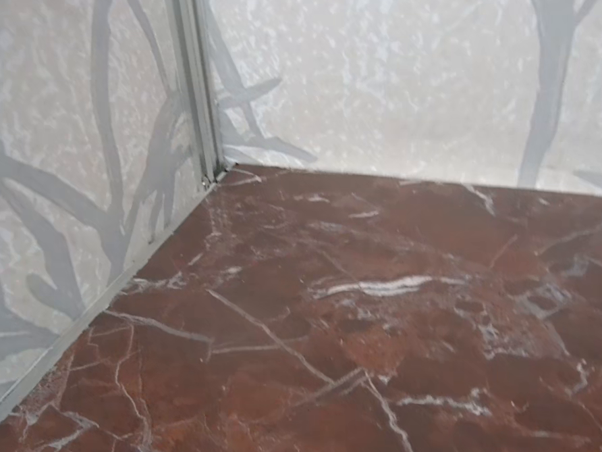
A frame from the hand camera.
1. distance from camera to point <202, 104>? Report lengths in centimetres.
About 57.6 centimetres
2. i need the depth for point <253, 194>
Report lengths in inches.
About 20.5 inches
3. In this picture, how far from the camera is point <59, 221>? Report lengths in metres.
About 0.400 metres
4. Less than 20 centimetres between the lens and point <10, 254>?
No
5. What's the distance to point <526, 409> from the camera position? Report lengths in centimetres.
About 28.1 centimetres
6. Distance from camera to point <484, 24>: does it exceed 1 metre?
No
